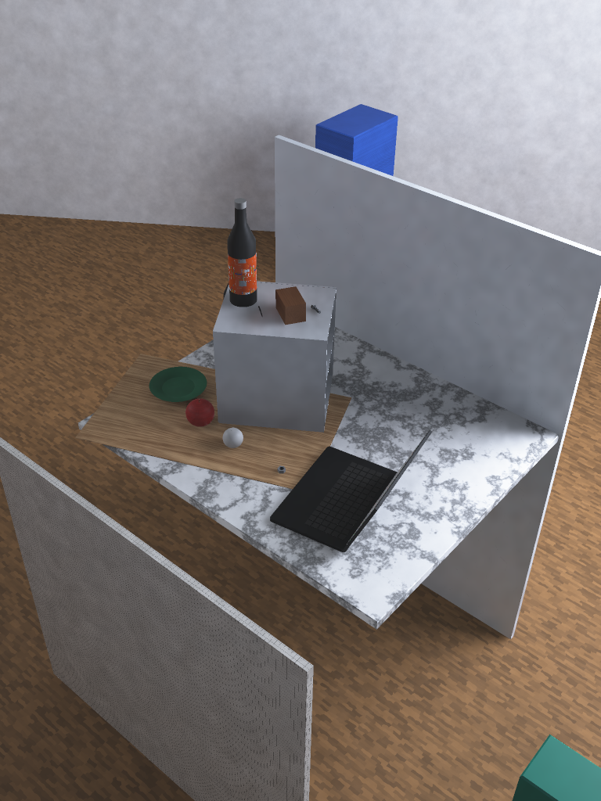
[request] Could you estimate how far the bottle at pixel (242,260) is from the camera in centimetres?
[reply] 242
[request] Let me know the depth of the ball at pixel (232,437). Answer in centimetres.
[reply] 250
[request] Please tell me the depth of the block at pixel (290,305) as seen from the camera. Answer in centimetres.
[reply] 242
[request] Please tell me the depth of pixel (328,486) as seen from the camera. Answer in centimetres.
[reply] 241
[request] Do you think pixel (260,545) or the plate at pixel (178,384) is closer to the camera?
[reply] pixel (260,545)
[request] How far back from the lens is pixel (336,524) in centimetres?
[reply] 231
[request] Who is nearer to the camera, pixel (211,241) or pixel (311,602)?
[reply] pixel (311,602)
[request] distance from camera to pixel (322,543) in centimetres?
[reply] 227
